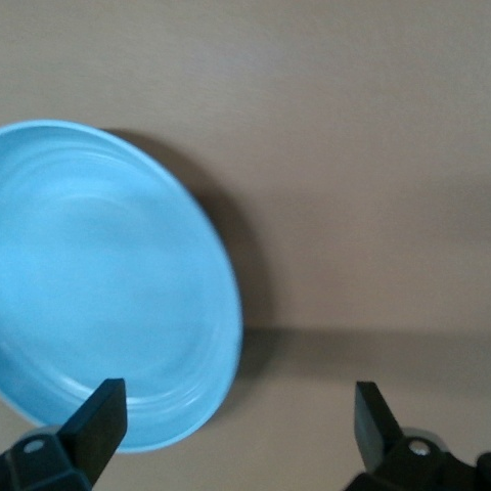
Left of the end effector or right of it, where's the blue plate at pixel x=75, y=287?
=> From what I can see, left.
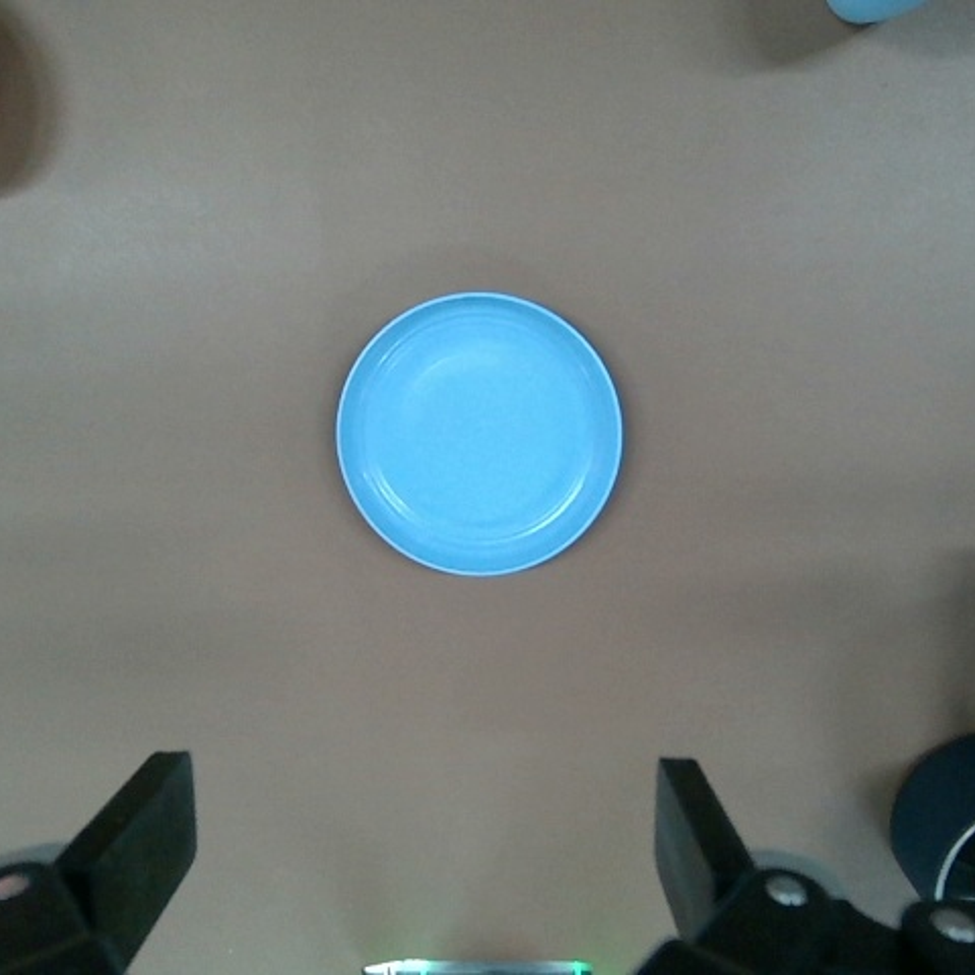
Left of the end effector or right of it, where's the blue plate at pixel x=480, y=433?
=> From what I can see, right.
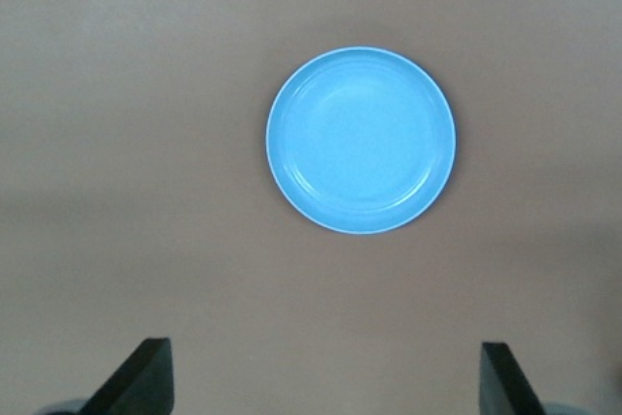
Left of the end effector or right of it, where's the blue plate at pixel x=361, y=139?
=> From what I can see, right.
